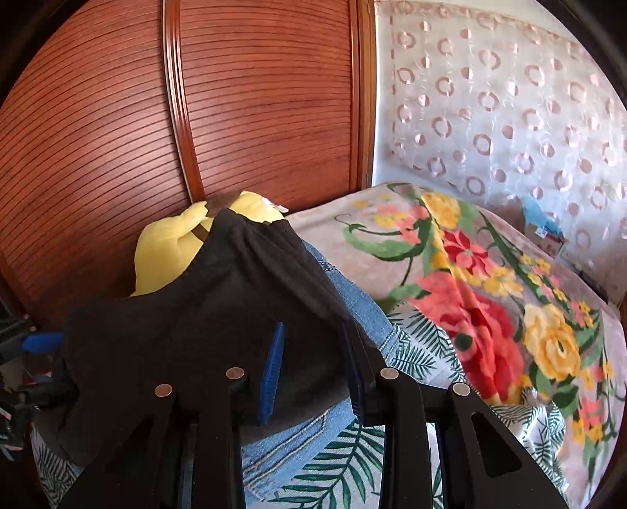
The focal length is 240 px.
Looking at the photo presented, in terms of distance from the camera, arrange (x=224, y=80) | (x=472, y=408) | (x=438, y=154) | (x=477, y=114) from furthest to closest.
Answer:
(x=438, y=154)
(x=477, y=114)
(x=224, y=80)
(x=472, y=408)

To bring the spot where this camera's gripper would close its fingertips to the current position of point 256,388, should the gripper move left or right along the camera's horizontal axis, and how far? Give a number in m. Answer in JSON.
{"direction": "left", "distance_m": 0.019}

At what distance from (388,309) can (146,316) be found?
19.77 inches

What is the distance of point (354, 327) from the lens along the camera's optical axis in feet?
0.37

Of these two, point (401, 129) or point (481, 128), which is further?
point (401, 129)

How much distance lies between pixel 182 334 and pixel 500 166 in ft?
5.82

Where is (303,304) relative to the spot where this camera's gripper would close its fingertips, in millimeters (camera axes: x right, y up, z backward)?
(-5, 16, -13)

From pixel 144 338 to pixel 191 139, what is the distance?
58.5 cm

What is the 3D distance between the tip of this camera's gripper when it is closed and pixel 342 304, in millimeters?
28

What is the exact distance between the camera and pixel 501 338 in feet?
1.58

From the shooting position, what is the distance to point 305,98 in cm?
67.0

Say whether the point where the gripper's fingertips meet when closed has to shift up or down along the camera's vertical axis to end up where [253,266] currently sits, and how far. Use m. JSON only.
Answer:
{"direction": "up", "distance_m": 0.039}

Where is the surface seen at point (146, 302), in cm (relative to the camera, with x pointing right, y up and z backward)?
(-12.3, -2.4, -15.4)

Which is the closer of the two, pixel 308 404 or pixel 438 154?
pixel 308 404

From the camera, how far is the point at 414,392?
67 millimetres

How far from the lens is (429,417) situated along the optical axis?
65 mm

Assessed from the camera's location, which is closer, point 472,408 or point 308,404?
point 472,408

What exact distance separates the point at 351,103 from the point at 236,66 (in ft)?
1.65

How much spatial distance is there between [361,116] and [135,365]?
3.562 feet

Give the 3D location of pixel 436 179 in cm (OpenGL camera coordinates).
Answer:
(92.9, 66.6, -156.0)

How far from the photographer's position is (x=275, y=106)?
0.62 meters

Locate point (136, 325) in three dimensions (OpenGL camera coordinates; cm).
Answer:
(-12.2, -3.9, -13.7)

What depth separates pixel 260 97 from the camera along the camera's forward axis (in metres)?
0.58

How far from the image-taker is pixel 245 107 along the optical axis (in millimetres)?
566

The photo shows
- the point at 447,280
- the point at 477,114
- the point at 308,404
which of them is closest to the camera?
the point at 308,404

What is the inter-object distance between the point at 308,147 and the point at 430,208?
0.52 m

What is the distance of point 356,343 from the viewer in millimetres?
99
